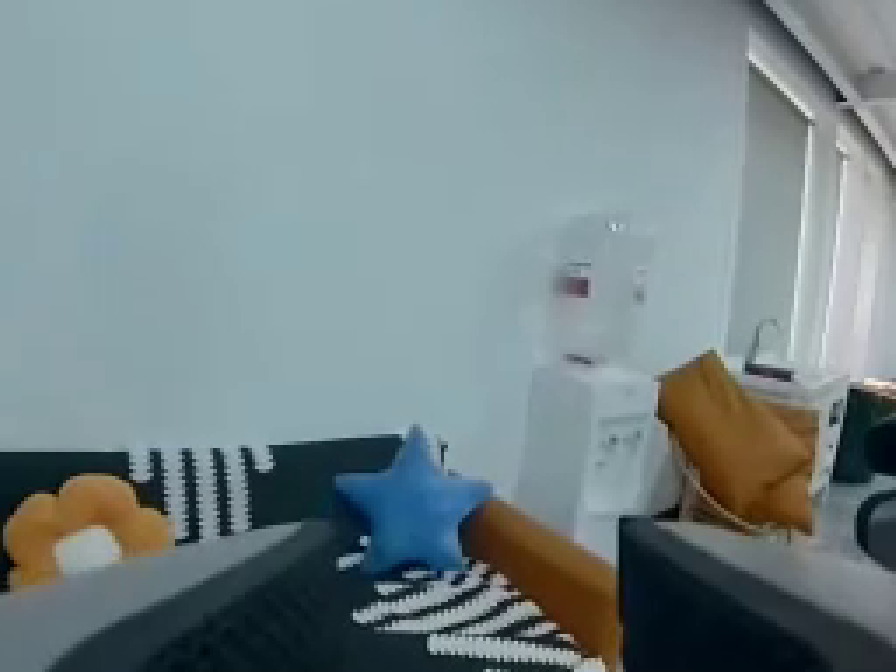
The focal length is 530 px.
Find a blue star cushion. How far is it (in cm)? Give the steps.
Location: (407, 502)
Opposite edges: (366, 545), (472, 476)
Size in pixels = √((472 − 366)² + (545 − 476)²) = 126 px
Real size ≈ 29.4 cm
Depth = focal length × real size ÷ size in pixels = 530 × 29.4 ÷ 126 = 123.7 cm
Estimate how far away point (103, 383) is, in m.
0.940
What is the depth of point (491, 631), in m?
0.944
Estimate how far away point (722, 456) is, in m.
1.525
